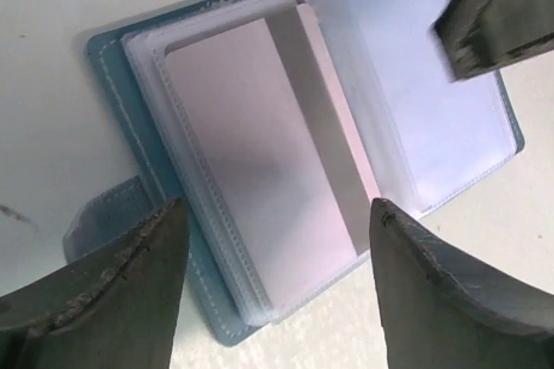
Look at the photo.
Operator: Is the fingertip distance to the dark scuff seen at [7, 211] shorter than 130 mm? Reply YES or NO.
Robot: YES
